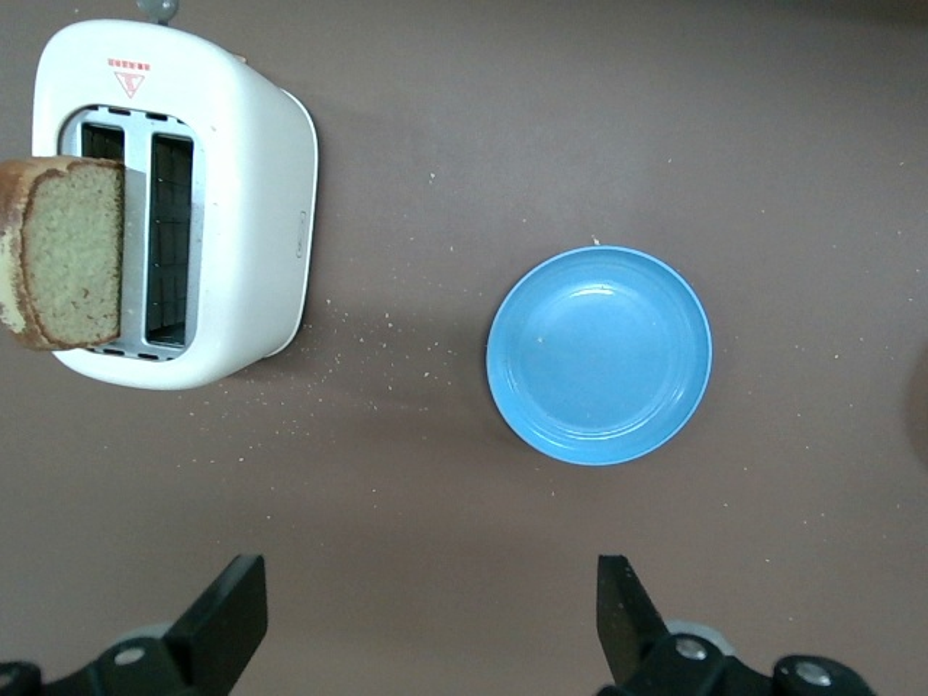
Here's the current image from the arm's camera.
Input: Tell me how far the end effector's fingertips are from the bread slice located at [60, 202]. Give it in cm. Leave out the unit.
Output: 27.9
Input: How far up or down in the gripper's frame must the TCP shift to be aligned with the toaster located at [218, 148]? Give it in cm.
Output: up: 16.8
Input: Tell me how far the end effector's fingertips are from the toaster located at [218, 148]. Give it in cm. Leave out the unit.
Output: 28.2
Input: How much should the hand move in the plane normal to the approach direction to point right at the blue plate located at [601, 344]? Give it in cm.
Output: right: 13.0; up: 4.1
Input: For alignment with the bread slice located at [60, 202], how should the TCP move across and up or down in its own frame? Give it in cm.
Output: left: 20.4; up: 13.0
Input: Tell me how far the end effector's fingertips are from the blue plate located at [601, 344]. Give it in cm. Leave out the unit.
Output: 37.8
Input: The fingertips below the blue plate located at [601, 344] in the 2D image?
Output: yes
